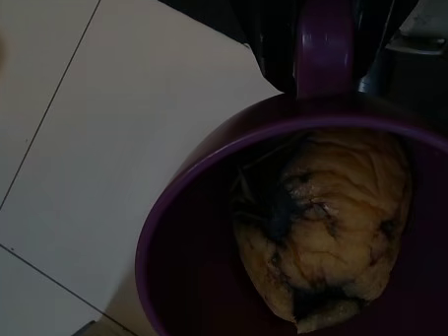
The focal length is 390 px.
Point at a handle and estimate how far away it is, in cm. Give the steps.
Location: (325, 21)
Edge pixels: (296, 36), (352, 37)
Apparent size = √((352 − 296)² + (37 − 36)²) = 56 px
True size ≈ 1.1 cm
Distance = focal length × true size ÷ apparent size = 390 × 1.1 ÷ 56 = 7.7 cm
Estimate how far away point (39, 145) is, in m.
0.750
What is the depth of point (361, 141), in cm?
12.7
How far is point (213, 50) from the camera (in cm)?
68.9
